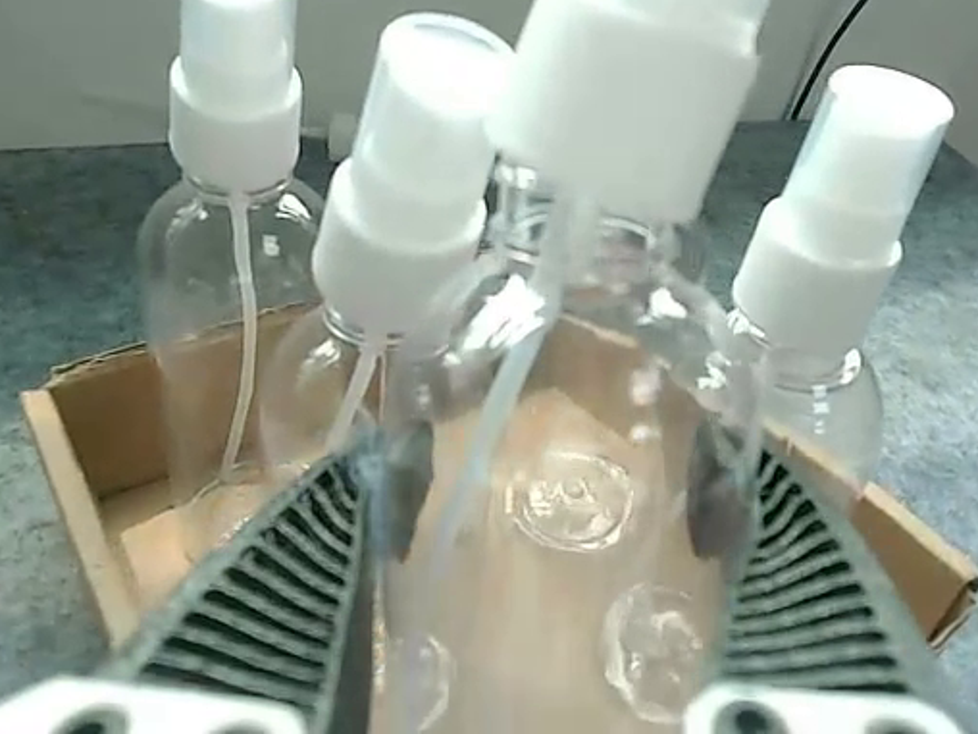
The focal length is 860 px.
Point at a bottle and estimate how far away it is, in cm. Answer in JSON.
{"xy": [824, 253], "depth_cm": 13.2}
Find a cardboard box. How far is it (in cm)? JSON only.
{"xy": [93, 420], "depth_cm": 20.8}
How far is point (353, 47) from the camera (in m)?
0.396
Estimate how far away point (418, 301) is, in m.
0.122
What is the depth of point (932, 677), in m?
0.078
